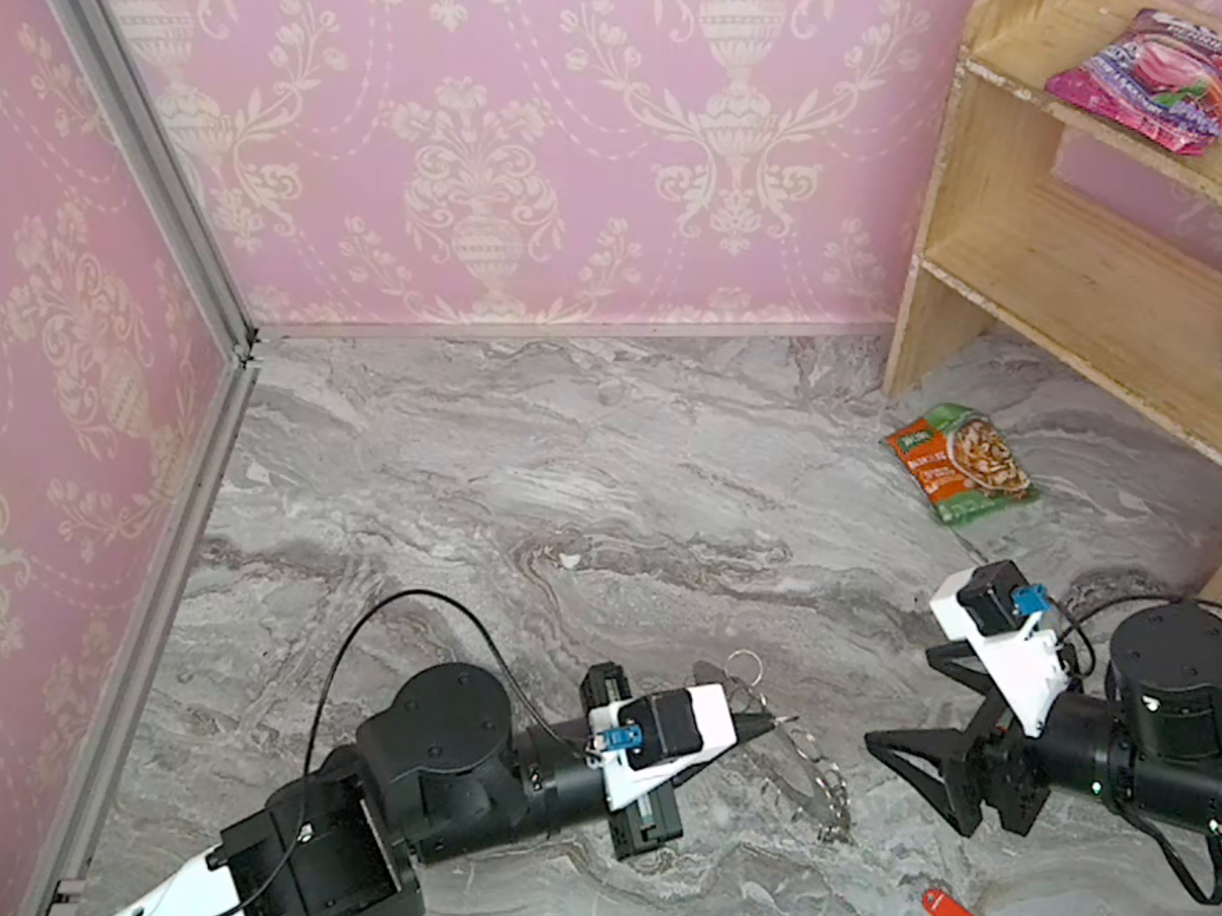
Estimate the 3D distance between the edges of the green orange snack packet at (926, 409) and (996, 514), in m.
0.144
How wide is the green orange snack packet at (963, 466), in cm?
12.5
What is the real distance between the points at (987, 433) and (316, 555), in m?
0.720
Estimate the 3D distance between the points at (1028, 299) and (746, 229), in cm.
33.2
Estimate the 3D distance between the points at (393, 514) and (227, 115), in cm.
44.3
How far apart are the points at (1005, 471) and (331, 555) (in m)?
0.704
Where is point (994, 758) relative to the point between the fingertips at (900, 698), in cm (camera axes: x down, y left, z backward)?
0.6, -2.8, 10.5
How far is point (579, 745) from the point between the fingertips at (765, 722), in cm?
11.8
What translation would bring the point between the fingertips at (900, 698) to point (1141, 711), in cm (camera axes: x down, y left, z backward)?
-3.6, -8.1, 16.5
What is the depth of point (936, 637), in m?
0.976
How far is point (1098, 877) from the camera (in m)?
0.833
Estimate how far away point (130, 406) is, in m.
1.056
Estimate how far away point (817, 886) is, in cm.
83.0
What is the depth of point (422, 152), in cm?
108.7
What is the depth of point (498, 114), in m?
1.051
